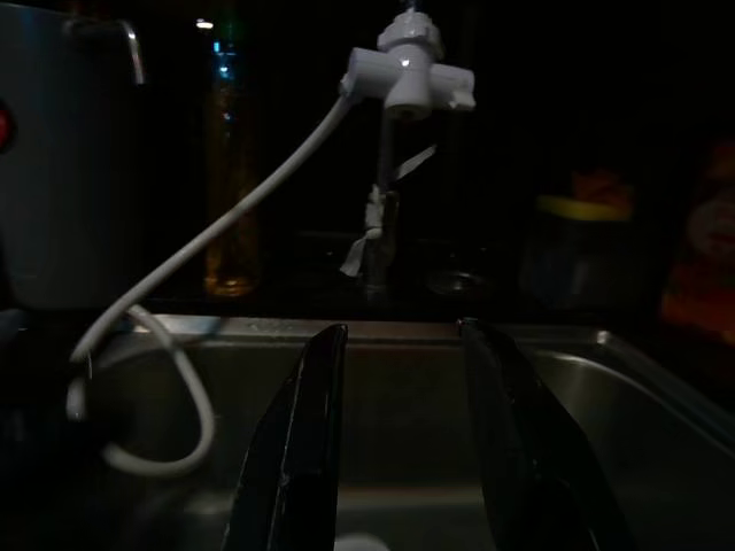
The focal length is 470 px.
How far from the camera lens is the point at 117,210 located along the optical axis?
0.39 meters

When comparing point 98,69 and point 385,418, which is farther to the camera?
point 385,418

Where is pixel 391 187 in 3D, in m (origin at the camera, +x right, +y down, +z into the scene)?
(0.024, -0.082, 0.475)

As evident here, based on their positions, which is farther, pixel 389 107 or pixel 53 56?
pixel 53 56

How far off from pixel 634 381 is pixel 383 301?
10.05 inches

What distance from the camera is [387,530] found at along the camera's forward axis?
1.497 feet

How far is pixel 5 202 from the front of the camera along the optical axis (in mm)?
368

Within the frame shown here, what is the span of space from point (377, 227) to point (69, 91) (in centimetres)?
27.5

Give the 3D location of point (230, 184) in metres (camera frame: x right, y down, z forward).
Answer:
(-0.126, -0.077, 0.425)

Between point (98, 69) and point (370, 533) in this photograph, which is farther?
point (370, 533)

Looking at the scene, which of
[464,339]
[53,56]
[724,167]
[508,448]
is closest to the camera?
[508,448]

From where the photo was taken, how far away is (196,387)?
394 millimetres

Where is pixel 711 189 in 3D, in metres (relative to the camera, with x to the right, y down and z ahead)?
(0.336, -0.076, 0.451)

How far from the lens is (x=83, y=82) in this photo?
346 mm

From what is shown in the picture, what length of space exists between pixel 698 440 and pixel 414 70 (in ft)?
1.21

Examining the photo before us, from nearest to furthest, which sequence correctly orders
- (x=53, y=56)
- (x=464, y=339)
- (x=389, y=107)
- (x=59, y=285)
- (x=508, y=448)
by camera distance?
(x=508, y=448) < (x=464, y=339) < (x=389, y=107) < (x=53, y=56) < (x=59, y=285)

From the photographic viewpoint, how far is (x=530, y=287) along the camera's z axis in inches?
21.25

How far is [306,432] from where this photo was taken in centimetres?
7.0

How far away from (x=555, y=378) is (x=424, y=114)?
322 millimetres

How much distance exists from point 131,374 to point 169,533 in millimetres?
156

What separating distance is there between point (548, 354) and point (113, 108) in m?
0.46

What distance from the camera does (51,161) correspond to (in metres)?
0.36

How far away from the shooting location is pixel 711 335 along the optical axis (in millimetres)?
458
